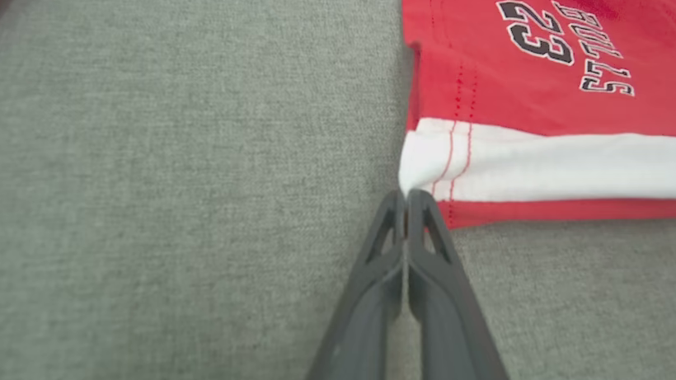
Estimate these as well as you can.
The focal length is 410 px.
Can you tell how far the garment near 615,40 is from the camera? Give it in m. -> 0.164
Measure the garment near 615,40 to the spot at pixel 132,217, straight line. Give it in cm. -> 20.0
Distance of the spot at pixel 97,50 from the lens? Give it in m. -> 0.133
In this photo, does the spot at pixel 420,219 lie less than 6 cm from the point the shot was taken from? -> no
